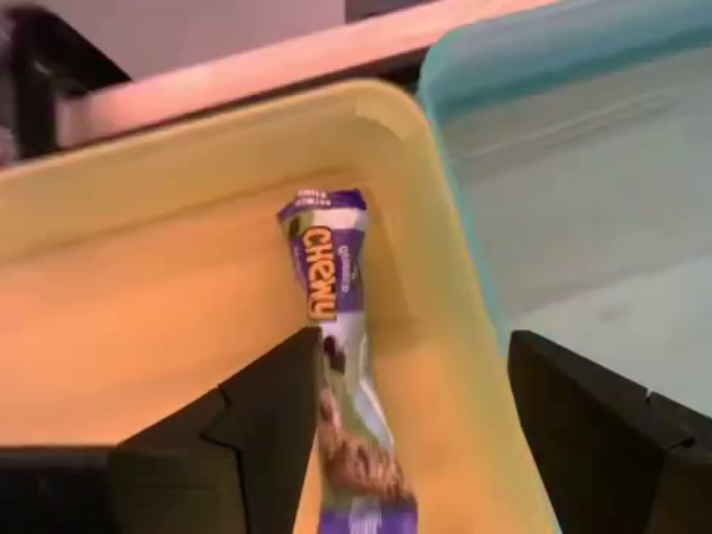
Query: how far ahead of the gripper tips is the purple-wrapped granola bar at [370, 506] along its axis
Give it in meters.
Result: 0.040 meters
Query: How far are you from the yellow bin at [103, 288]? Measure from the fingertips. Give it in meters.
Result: 0.157 meters
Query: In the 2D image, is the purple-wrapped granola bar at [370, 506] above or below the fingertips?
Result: below
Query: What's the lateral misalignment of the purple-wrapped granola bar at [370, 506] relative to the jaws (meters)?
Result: left 0.015 meters
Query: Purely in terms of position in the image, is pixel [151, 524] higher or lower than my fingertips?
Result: lower
